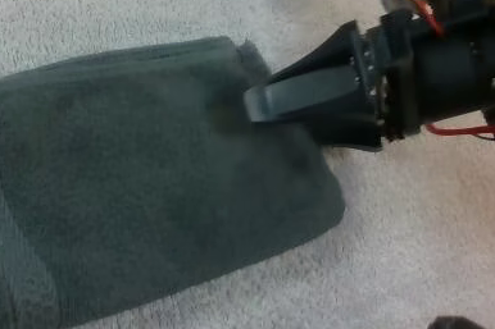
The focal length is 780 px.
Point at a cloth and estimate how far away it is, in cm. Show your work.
Location: (69, 192)
Endpoints: (55, 66), (128, 307)
Size in pixels = √((128 − 55)² + (307 − 66)²) = 252 px
Real size ≈ 13.4 cm
Depth = focal length × real size ÷ size in pixels = 780 × 13.4 ÷ 252 = 41.5 cm
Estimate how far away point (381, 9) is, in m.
0.581
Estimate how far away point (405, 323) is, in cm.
46.4
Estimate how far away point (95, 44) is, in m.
0.434
